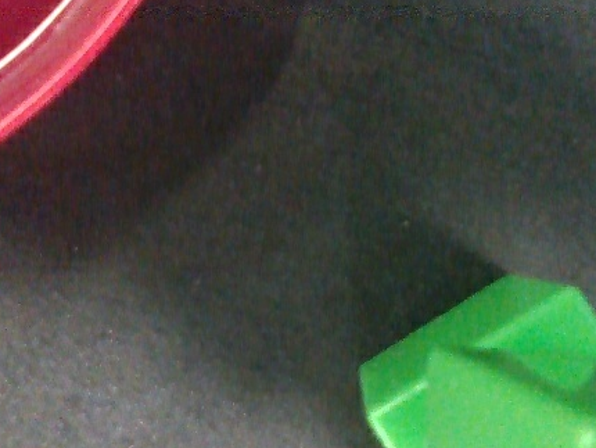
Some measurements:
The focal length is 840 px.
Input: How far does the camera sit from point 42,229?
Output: 5.7 inches, roughly.
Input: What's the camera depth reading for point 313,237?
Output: Somewhere near 5.6 inches.
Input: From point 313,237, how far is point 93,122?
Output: About 1.7 inches.
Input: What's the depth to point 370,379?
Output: Estimated at 5.1 inches.
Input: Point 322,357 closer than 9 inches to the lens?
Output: Yes.
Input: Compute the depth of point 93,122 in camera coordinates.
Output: Around 5.7 inches.
